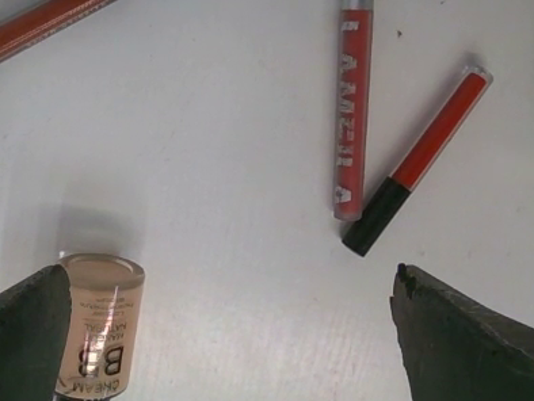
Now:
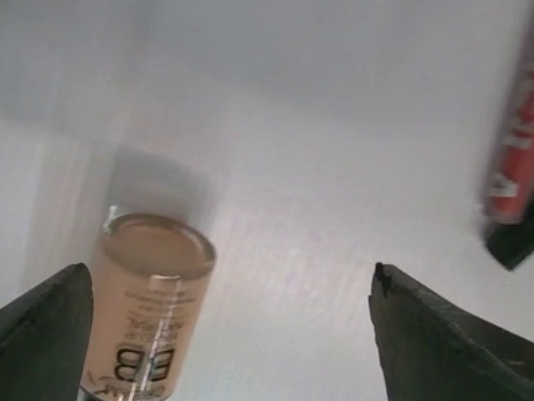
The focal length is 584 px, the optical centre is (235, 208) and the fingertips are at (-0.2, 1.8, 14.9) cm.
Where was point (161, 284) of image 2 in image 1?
[105, 294]
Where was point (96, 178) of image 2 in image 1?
[46, 231]
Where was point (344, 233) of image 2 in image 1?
[242, 247]
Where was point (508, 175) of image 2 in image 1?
[344, 186]
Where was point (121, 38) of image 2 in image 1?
[55, 127]
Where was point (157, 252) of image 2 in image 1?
[100, 273]
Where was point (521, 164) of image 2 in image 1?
[349, 177]
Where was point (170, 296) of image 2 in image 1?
[112, 301]
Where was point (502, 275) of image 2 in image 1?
[360, 261]
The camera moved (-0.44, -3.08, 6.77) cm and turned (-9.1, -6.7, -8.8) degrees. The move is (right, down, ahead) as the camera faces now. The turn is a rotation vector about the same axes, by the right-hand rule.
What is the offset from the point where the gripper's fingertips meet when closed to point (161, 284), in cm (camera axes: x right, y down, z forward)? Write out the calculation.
Match in image 1: (105, 294)
Lens distortion: small
With the camera's turn undone = (105, 294) rotated by (9.1, 6.7, 8.8) degrees = (172, 185)
Parallax in y = 185 - 284 = -99 px
Pixels from centre = 185 - 208 = -23 px
Depth = (focal length * move down - pixels from centre * move ahead) / parallax = (584 * (-3.08) - (-23) * 6.77) / (-99) = (-1798.72 - (-155.71)) / (-99) = -1643.01 / (-99) = 16.6 cm
Right of the camera = (x - centre x) * depth / focal length = (161 - 235) * 16.6 / 584 = -2.1 cm
Down from the camera = (y - centre y) * depth / focal length = (284 - 208) * 16.6 / 584 = 2.2 cm
From the fingertips = (right, down, depth) - fingertips = (-2.1, 2.2, 16.6) - (-0.2, 1.8, 14.9) = (-1.9, 0.4, 1.7) cm
Between the fingers? maybe
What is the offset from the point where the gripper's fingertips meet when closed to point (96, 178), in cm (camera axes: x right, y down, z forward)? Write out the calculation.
Match in image 1: (46, 231)
Lens distortion: small
With the camera's turn undone = (46, 231) rotated by (9.1, 6.7, 8.8) degrees = (123, 115)
Parallax in y = 115 - 178 = -63 px
Pixels from centre = 115 - 208 = -93 px
Depth = (focal length * move down - pixels from centre * move ahead) / parallax = (584 * (-3.08) - (-93) * 6.77) / (-63) = (-1798.72 - (-629.61)) / (-63) = -1169.11 / (-63) = 18.6 cm
Right of the camera = (x - centre x) * depth / focal length = (96 - 235) * 18.6 / 584 = -4.4 cm
Down from the camera = (y - centre y) * depth / focal length = (178 - 208) * 18.6 / 584 = -1.0 cm
From the fingertips = (right, down, depth) - fingertips = (-4.4, -1.0, 18.6) - (-0.2, 1.8, 14.9) = (-4.2, -2.8, 3.7) cm
Between the fingers? no
